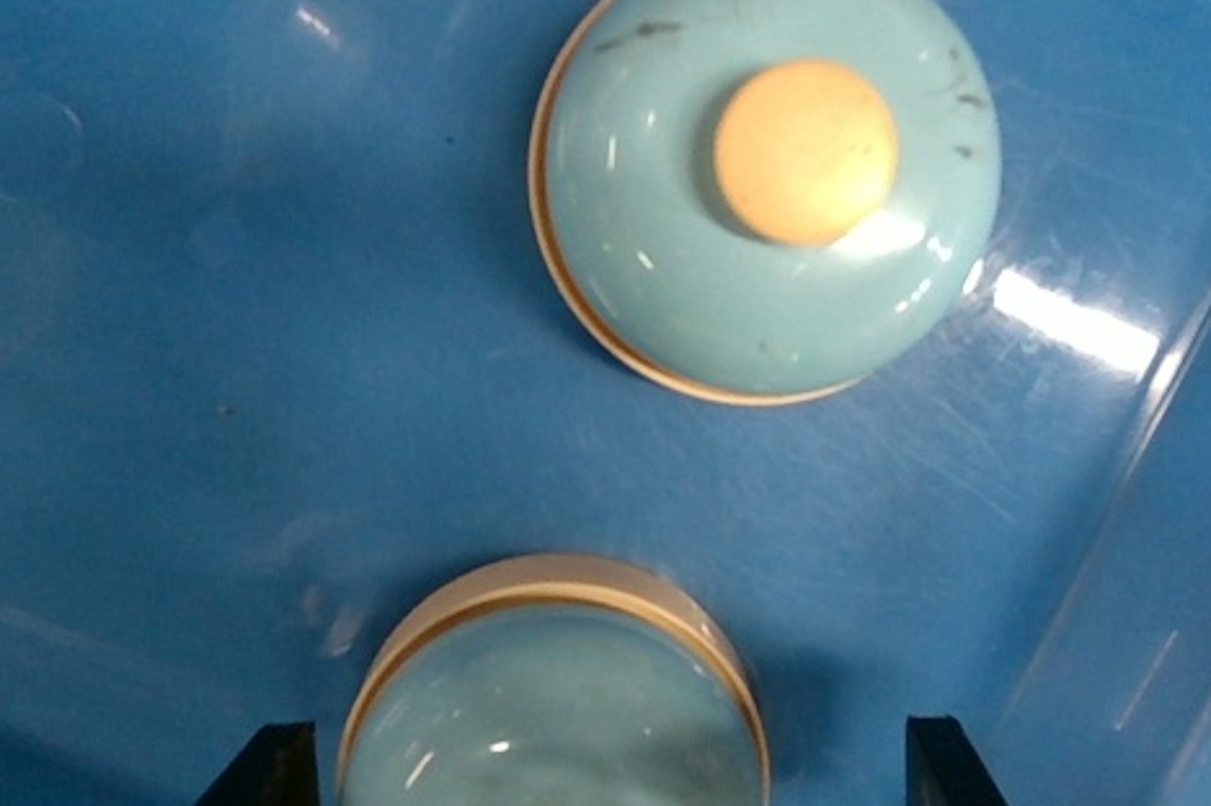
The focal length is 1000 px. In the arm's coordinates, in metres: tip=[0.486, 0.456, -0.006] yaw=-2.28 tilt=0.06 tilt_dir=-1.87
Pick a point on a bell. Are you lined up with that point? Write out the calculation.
Bell: pixel (548, 768)
Going straight down, the gripper lands at: (611, 737)
Gap right in the image ≈ -0.007 m
Gap up in the image ≈ 0.016 m (measured parallel to the ground, though from here the point appears below the landing spot)
Image right, in the arm's axes = (cos(yaw), sin(yaw)) = (cos(-2.28), sin(-2.28)) = (-0.651, -0.759)
Image up, in the arm's axes = (-sin(yaw), cos(yaw)) = (0.759, -0.651)
Move = gap right × image right + gap up × image up = -0.007 × (-0.651, -0.759) + 0.016 × (0.759, -0.651) = (0.017, -0.005) m
Goal = tip + move = (0.486, 0.456) + (0.017, -0.005) = (0.503, 0.451) m
Length of the move = √(0.017² + (-0.005)²) = 0.018 m
Lined up (within 0.02 m)? 0.018 < 0.02, so yes
